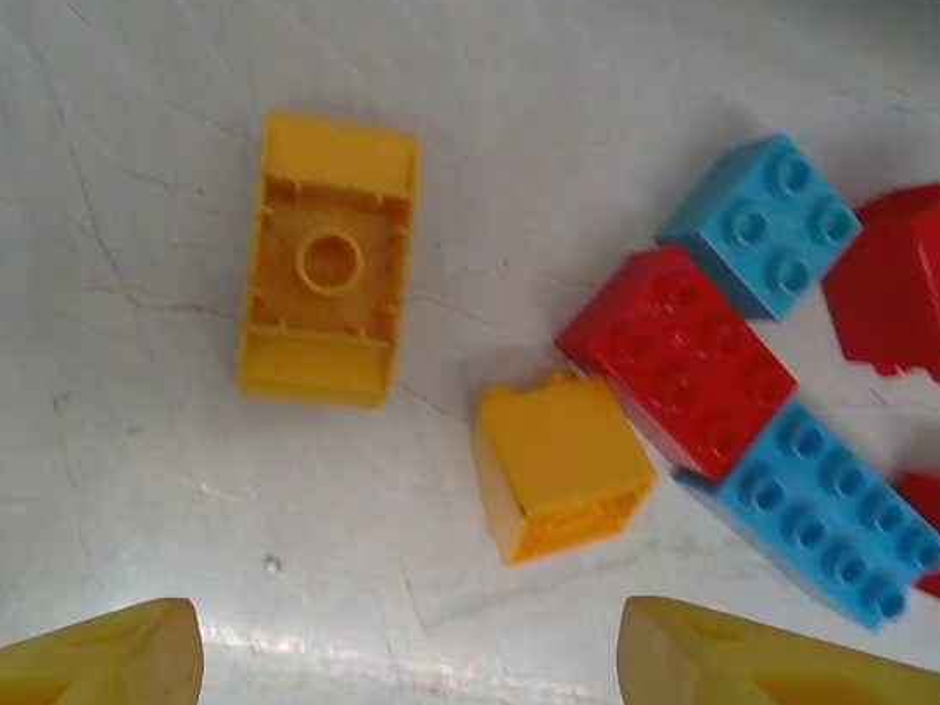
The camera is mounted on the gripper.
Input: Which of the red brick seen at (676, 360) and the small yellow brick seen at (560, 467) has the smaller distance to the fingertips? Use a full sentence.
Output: Weighing the red brick seen at (676, 360) against the small yellow brick seen at (560, 467), the one closer to the hand is the small yellow brick.
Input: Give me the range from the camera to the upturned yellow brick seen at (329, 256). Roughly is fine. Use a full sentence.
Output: The depth of the upturned yellow brick seen at (329, 256) is 14 centimeters.
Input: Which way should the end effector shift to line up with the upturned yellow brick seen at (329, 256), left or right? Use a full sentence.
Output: Relative to the end effector, the upturned yellow brick seen at (329, 256) falls on the left.
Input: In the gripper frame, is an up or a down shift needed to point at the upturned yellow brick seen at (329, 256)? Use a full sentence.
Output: For pointing at the upturned yellow brick seen at (329, 256), the required vertical shift in the tool frame is up.
